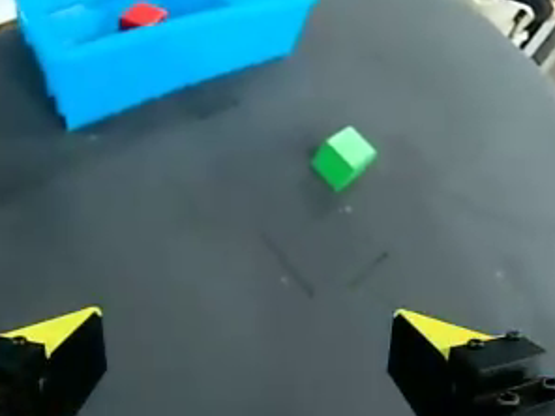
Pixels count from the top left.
From the image, the width of the green cube located at (345, 156) is estimated at 4.3 cm.
The picture puts the green cube located at (345, 156) at a depth of 26.9 cm.
